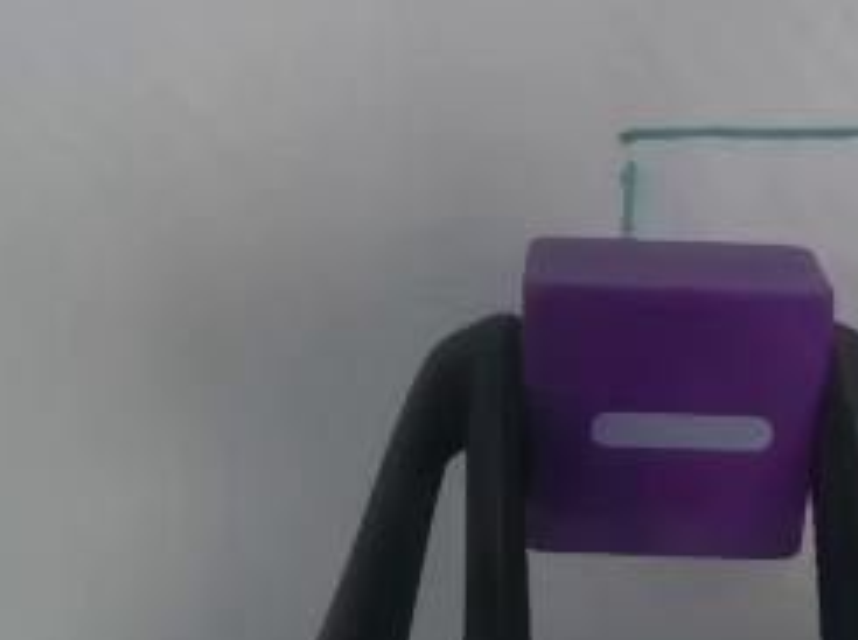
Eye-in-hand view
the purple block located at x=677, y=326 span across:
29 millimeters
